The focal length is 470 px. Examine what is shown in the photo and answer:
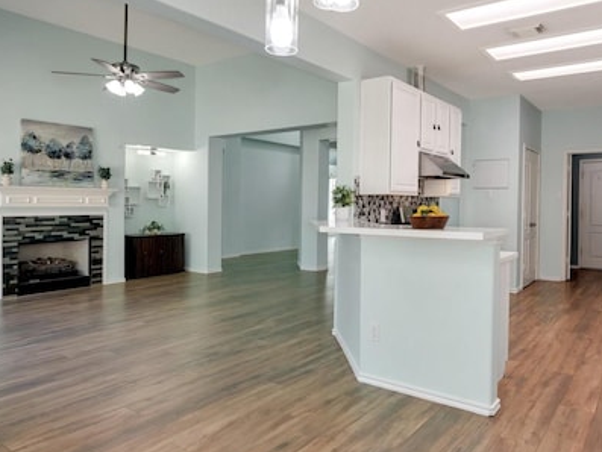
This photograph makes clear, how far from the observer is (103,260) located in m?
7.38

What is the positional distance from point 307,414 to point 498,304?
1.36 m

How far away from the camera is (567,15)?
3623 mm

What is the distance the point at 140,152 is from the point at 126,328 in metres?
4.26

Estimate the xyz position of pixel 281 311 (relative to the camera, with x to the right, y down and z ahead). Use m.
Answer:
(-0.20, 0.97, 5.48)

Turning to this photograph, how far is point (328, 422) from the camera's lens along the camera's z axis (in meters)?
2.78

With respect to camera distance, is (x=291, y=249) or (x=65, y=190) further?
(x=291, y=249)

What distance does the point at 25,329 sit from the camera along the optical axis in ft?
16.0

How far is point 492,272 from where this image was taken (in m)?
2.69

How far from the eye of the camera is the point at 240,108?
7.44 metres

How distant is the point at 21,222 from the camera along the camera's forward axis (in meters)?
6.52

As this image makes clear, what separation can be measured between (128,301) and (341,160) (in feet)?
11.1

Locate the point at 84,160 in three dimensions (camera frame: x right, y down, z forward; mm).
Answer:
(-3022, -943, 7041)

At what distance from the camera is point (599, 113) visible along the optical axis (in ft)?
22.5

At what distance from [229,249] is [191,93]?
143 inches

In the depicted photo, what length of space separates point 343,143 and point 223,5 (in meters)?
1.76

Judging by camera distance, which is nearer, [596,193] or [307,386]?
[307,386]

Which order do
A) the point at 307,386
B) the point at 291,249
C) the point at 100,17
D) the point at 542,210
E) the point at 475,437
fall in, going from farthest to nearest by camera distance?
1. the point at 291,249
2. the point at 542,210
3. the point at 100,17
4. the point at 307,386
5. the point at 475,437

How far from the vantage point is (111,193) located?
7397 millimetres

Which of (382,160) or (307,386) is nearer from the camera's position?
(307,386)

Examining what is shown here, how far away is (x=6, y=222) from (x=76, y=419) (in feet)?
14.2

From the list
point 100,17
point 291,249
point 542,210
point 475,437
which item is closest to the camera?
point 475,437

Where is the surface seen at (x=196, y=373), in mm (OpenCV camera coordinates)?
(-747, 1081, 3607)
